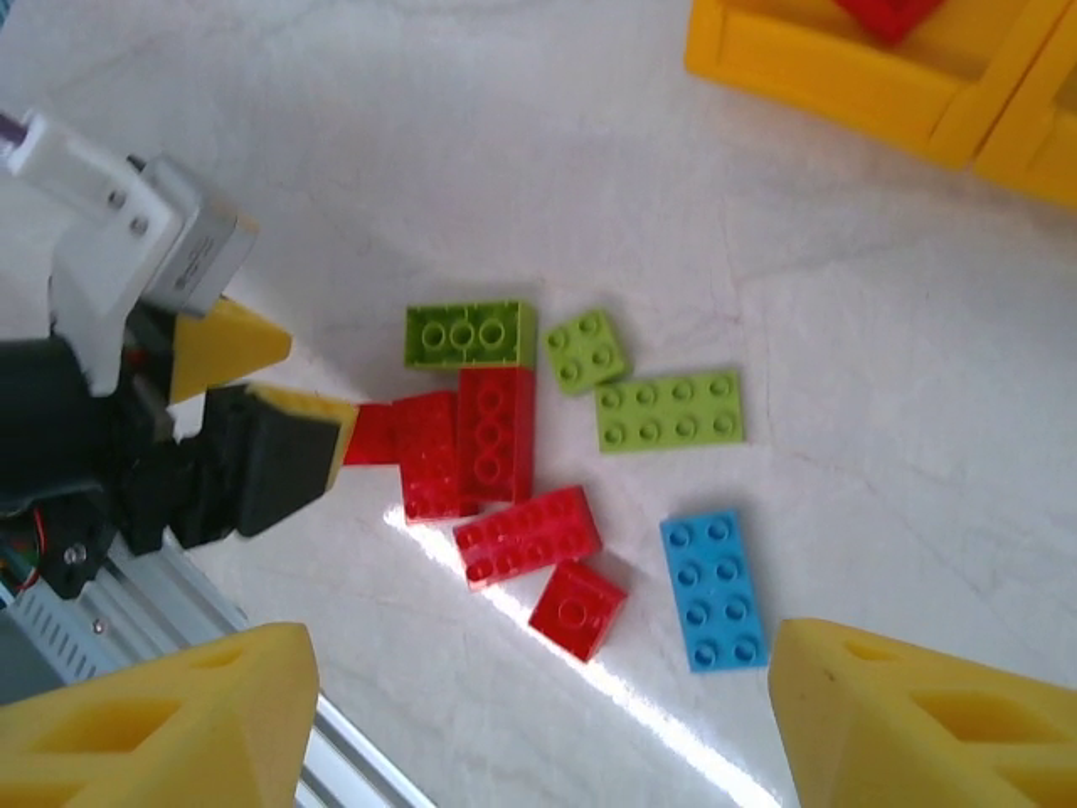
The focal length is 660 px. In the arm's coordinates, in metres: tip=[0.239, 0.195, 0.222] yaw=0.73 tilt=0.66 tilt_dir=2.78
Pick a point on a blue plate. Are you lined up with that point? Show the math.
Blue plate: at (716, 591)
Where the gripper would land if lowered straight down: (699, 542)
Offset right in the picture: about 0.005 m
Offset up in the picture: about -0.020 m
Picture right, in the arm's axes = (cos(yaw), sin(yaw)) = (cos(0.73), sin(0.73)) = (0.745, 0.667)
Picture up, in the arm's axes = (-sin(yaw), cos(yaw)) = (-0.667, 0.745)
Move = offset right * picture right + offset up * picture up = 0.005 * (0.745, 0.667) + (-0.020) * (-0.667, 0.745) = (0.017, -0.012) m
Goal = tip + move = (0.239, 0.195) + (0.017, -0.012) = (0.256, 0.183) m
Length of the move = sqrt(0.017^2 + (-0.012)^2) = 0.021 m
Lined up (within 0.02 m)? 0.021 >= 0.02, so no
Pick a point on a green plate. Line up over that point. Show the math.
Green plate: at (670, 408)
Where the gripper would land if lowered straight down: (699, 542)
Offset right in the picture: about -0.012 m
Offset up in the picture: about 0.057 m
Picture right, in the arm's axes = (cos(yaw), sin(yaw)) = (cos(0.73), sin(0.73)) = (0.745, 0.667)
Picture up, in the arm's axes = (-sin(yaw), cos(yaw)) = (-0.667, 0.745)
Move = offset right * picture right + offset up * picture up = -0.012 * (0.745, 0.667) + 0.057 * (-0.667, 0.745) = (-0.047, 0.034) m
Goal = tip + move = (0.239, 0.195) + (-0.047, 0.034) = (0.192, 0.229) m
Length of the move = sqrt((-0.047)^2 + 0.034^2) = 0.058 m
Lined up before moving (within 0.02 m)? 0.058 >= 0.02, so no
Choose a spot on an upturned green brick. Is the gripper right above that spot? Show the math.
Upturned green brick: at (470, 334)
Where the gripper would land if lowered straight down: (699, 542)
Offset right in the picture: about -0.109 m
Offset up in the picture: about 0.099 m
Picture right, in the arm's axes = (cos(yaw), sin(yaw)) = (cos(0.73), sin(0.73)) = (0.745, 0.667)
Picture up, in the arm's axes = (-sin(yaw), cos(yaw)) = (-0.667, 0.745)
Move = offset right * picture right + offset up * picture up = -0.109 * (0.745, 0.667) + 0.099 * (-0.667, 0.745) = (-0.147, 0.001) m
Goal = tip + move = (0.239, 0.195) + (-0.147, 0.001) = (0.092, 0.196) m
Length of the move = sqrt((-0.147)^2 + 0.001^2) = 0.147 m
Lined up (within 0.02 m)? 0.147 >= 0.02, so no
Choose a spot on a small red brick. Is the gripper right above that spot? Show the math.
Small red brick: at (576, 608)
Where the gripper would land if lowered straight down: (699, 542)
Offset right in the picture: about -0.055 m
Offset up in the picture: about -0.030 m
Picture right, in the arm's axes = (cos(yaw), sin(yaw)) = (cos(0.73), sin(0.73)) = (0.745, 0.667)
Picture up, in the arm's axes = (-sin(yaw), cos(yaw)) = (-0.667, 0.745)
Move = offset right * picture right + offset up * picture up = -0.055 * (0.745, 0.667) + (-0.030) * (-0.667, 0.745) = (-0.021, -0.059) m
Goal = tip + move = (0.239, 0.195) + (-0.021, -0.059) = (0.218, 0.136) m
Length of the move = sqrt((-0.021)^2 + (-0.059)^2) = 0.063 m
Lined up (within 0.02 m)? 0.063 >= 0.02, so no
